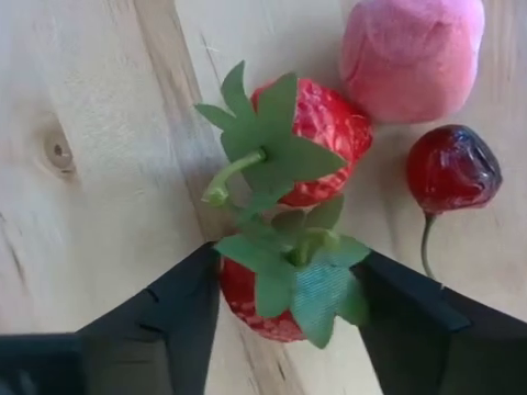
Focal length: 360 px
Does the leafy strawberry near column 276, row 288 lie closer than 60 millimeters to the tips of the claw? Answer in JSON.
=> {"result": true}
